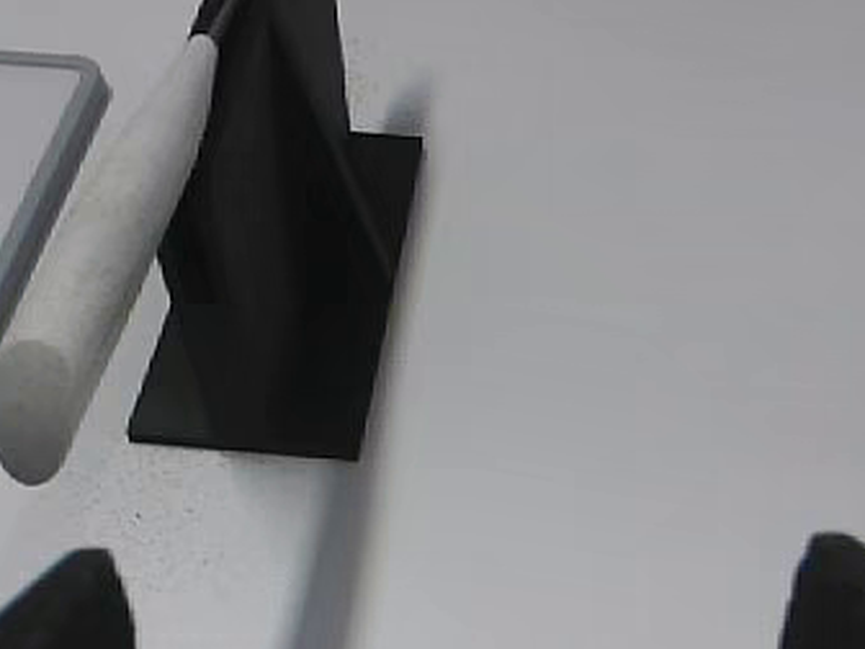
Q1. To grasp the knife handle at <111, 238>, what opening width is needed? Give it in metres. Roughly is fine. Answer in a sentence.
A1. The width across the knife handle at <111, 238> works out to 0.02 m.

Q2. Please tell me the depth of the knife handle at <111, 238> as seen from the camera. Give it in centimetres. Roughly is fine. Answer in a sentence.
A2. The knife handle at <111, 238> sits 28 cm from the camera.

